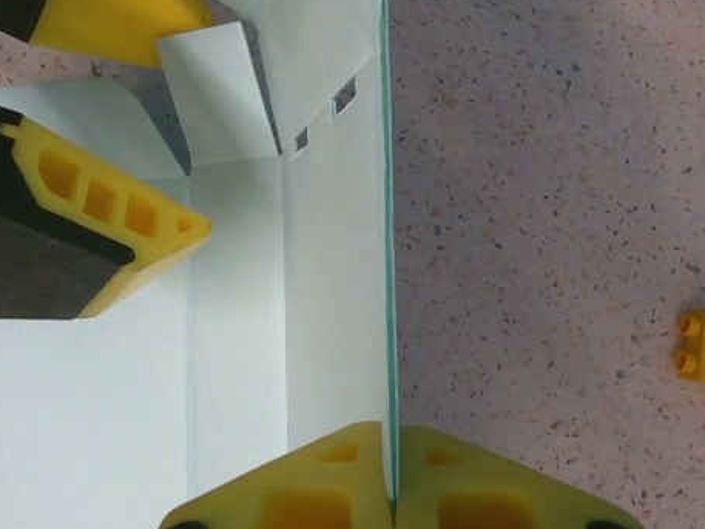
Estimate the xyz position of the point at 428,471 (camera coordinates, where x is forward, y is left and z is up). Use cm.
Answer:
(7.6, -0.9, -2.6)

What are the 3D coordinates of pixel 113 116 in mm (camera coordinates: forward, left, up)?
(245, 96, 60)

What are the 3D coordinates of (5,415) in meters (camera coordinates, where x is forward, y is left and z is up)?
(0.236, 0.130, -0.057)

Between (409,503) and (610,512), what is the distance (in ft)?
0.071

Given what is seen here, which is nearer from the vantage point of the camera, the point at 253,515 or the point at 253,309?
the point at 253,515

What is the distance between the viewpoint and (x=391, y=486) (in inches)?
2.83

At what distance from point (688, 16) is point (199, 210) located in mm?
254

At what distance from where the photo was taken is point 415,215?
0.880 feet

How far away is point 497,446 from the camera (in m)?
0.258

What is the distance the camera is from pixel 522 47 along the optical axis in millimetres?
279

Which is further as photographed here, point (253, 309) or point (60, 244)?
point (253, 309)

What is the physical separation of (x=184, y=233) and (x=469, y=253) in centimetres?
14.0

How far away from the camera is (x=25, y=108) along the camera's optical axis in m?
0.249

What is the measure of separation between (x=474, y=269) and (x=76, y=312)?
0.537 feet

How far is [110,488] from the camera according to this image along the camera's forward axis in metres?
0.231

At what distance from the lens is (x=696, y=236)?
0.272 metres

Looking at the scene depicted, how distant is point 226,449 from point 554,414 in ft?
0.451

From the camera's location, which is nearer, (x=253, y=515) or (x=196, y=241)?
(x=253, y=515)

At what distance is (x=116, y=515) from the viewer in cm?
23.1

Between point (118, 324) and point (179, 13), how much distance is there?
116 mm

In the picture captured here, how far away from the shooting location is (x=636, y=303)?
267mm

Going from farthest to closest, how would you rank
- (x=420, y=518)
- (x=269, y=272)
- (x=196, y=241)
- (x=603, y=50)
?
(x=603, y=50) → (x=269, y=272) → (x=196, y=241) → (x=420, y=518)

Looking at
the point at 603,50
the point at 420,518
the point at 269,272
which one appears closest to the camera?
the point at 420,518
